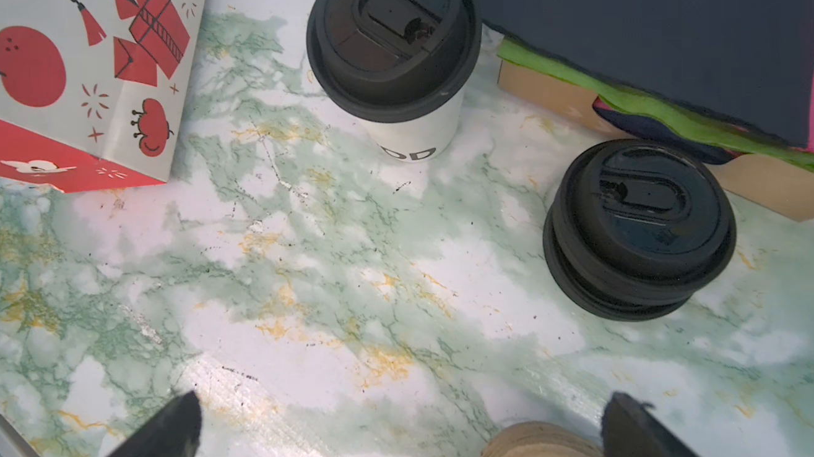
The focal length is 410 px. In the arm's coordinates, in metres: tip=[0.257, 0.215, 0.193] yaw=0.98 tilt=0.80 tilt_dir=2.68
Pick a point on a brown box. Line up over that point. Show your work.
Brown box: at (541, 93)
Going straight down, the gripper lands at: (430, 357)
Error right in the picture ~ 0.081 m
Error up in the picture ~ 0.157 m
Picture right, in the arm's axes = (cos(yaw), sin(yaw)) = (cos(0.98), sin(0.98)) = (0.557, 0.830)
Picture up, in the arm's axes = (-sin(yaw), cos(yaw)) = (-0.830, 0.557)
Move = error right * picture right + error up * picture up = 0.081 * (0.557, 0.830) + 0.157 * (-0.830, 0.557) = (-0.085, 0.155) m
Goal = tip + move = (0.257, 0.215) + (-0.085, 0.155) = (0.172, 0.370) m
Distance to move = sqrt((-0.085)**2 + 0.155**2) = 0.177 m
Lined up before the move (within 0.02 m)? 0.177 >= 0.02, so no
